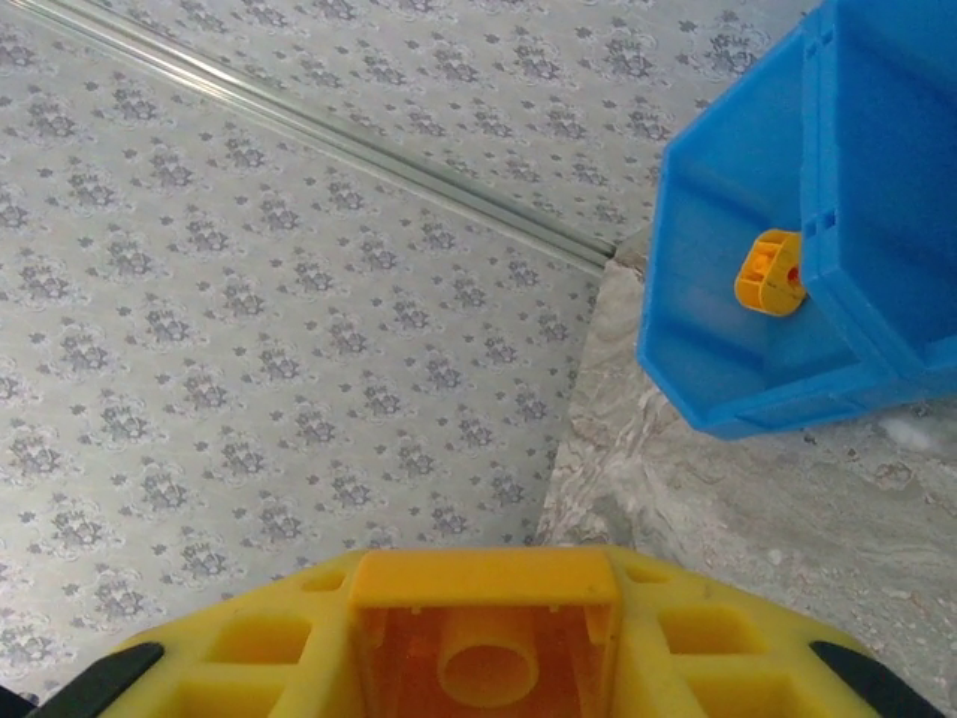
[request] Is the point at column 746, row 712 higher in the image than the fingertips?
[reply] No.
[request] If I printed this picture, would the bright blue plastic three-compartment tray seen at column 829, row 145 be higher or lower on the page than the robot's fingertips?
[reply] In the picture, the bright blue plastic three-compartment tray seen at column 829, row 145 appears higher than the robot's fingertips.
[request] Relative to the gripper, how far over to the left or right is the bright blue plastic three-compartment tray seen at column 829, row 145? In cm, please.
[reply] 18.9 cm to the right to line up with the bright blue plastic three-compartment tray seen at column 829, row 145.
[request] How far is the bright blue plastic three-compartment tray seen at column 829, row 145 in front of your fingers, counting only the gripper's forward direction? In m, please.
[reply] 0.263 m.
